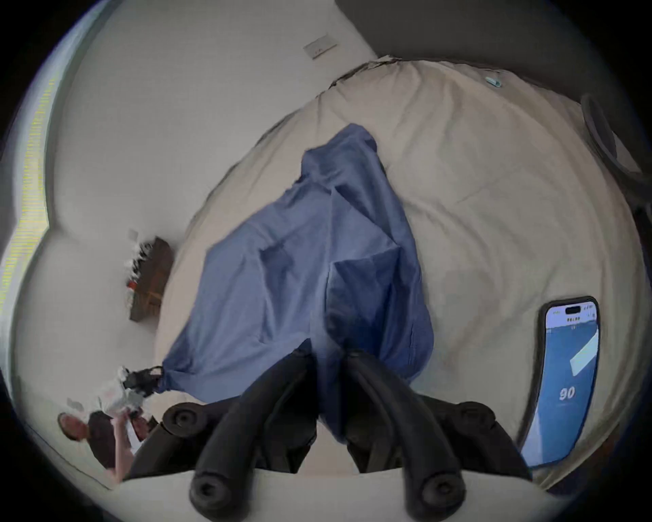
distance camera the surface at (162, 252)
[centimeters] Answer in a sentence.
The camera is separated from the surface at (162, 252) by 140.1 cm.
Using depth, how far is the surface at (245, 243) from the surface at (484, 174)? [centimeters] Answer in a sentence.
The distance of the surface at (245, 243) from the surface at (484, 174) is about 47.8 cm.
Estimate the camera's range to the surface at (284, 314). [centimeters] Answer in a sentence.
The distance between the lens and the surface at (284, 314) is 25.7 cm.
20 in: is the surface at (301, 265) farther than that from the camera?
nope
